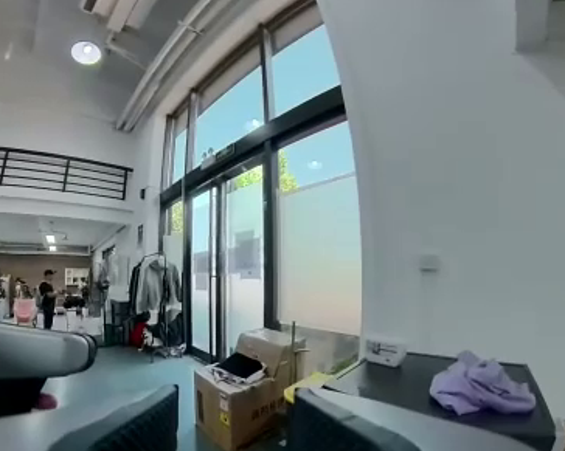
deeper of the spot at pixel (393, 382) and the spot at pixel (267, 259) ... the spot at pixel (267, 259)
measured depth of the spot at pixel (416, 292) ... 46 inches
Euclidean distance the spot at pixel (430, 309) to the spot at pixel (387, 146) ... 37 inches
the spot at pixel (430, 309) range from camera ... 44 inches
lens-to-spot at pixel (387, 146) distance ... 56 inches
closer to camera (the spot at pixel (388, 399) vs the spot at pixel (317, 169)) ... the spot at pixel (388, 399)
